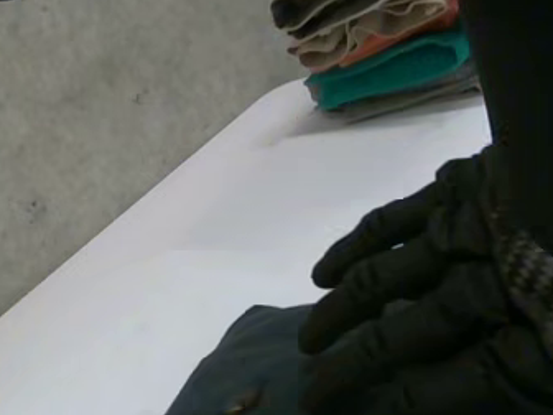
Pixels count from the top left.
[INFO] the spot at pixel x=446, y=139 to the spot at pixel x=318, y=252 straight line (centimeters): 16.2
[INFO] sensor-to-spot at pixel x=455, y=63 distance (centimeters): 58.1
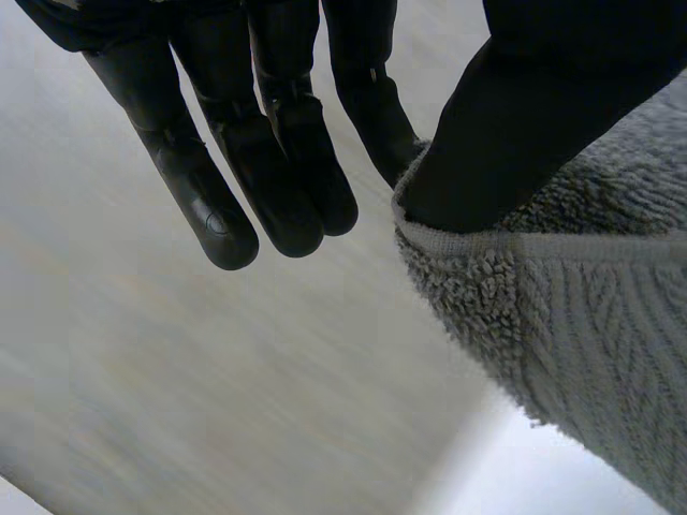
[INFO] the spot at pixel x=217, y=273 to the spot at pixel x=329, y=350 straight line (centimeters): 17.9
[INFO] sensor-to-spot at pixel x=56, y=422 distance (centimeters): 52.0
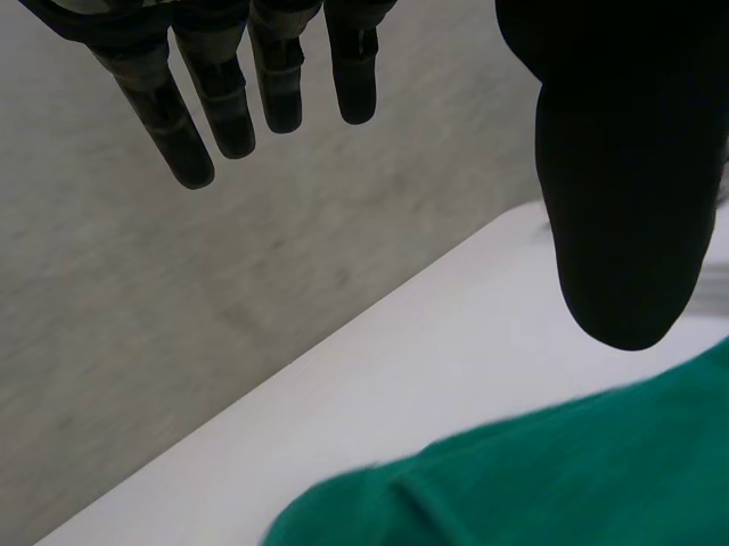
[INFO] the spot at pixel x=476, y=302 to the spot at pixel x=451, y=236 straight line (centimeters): 32.0
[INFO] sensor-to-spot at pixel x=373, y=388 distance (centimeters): 48.7
